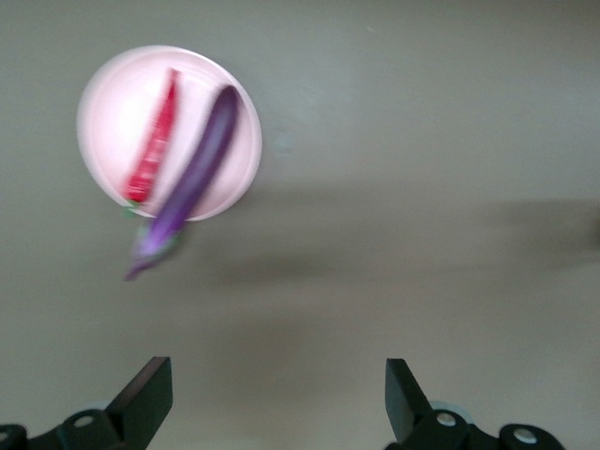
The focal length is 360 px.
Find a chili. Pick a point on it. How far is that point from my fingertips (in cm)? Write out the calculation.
Where the fingertips would meet: at (280, 366), depth ~ 16.4 cm
Chili: at (155, 142), depth ~ 41.6 cm
Forward = object depth - fingertip depth = 41.6 - 16.4 = 25.2 cm
Right of the fingertips ~ -16.0 cm
Down from the fingertips ~ -16.2 cm
Straight-line distance = sqrt(forward**2 + right**2 + down**2) = sqrt(25.2**2 + (-16.0)**2 + (-16.2)**2) = 34.0 cm
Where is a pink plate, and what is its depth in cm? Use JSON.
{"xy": [112, 103], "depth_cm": 41.8}
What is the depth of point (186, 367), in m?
0.516
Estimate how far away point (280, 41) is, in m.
0.430
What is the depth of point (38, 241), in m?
0.455
